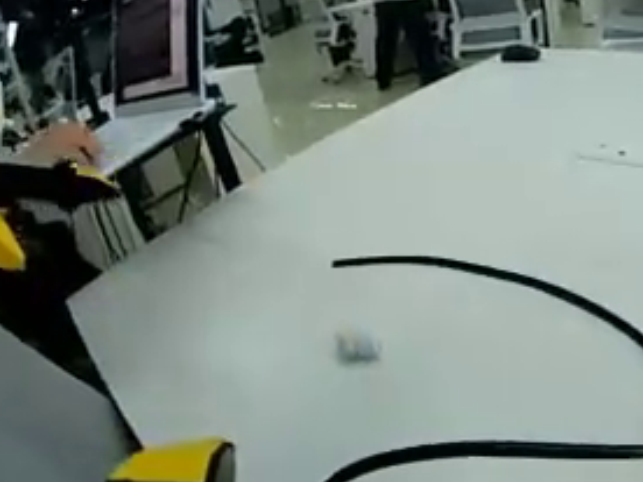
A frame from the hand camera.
| foreground pick, point [297, 243] vs point [516, 8] | Point [297, 243]. |
| point [301, 115] distance from lens | 4.006 m. |
| point [411, 75] z distance from camera | 3.982 m. |
| depth reading for point [229, 182] | 0.886 m. |
| measured depth of point [425, 392] | 0.327 m. |
